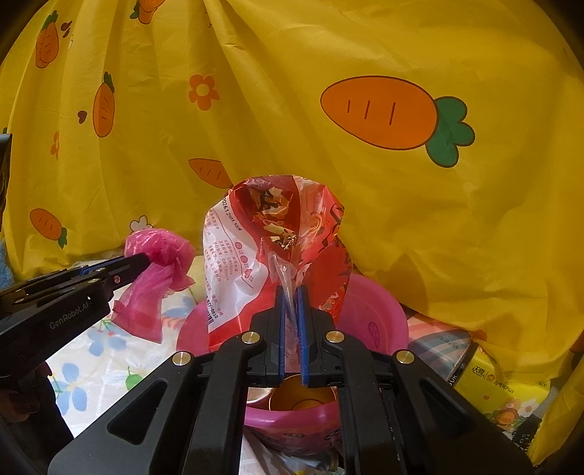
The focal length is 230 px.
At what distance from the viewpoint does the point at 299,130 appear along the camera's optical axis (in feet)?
0.980

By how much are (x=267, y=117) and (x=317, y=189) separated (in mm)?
219

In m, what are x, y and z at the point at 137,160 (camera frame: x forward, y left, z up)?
(0.429, 0.370, 0.191)

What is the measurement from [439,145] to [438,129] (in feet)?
0.049

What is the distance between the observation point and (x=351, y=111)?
208 millimetres

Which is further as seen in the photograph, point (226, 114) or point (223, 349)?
point (226, 114)

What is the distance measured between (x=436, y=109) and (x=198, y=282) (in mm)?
472

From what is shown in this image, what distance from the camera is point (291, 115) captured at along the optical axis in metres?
0.293

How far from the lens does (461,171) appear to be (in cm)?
15.5

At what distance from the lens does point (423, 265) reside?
241mm

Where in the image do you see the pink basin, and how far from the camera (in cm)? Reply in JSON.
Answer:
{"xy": [369, 314], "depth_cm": 25.8}

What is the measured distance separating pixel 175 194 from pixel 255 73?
375mm

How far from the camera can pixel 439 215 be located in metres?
0.193

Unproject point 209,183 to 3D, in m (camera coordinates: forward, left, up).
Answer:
(0.553, 0.213, 0.147)

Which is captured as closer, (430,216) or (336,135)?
(430,216)

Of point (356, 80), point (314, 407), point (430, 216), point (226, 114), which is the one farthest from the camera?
point (226, 114)

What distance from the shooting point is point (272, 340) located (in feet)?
0.261

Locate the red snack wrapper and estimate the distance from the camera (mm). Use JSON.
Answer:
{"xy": [233, 255], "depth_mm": 148}

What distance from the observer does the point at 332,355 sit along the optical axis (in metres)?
0.072
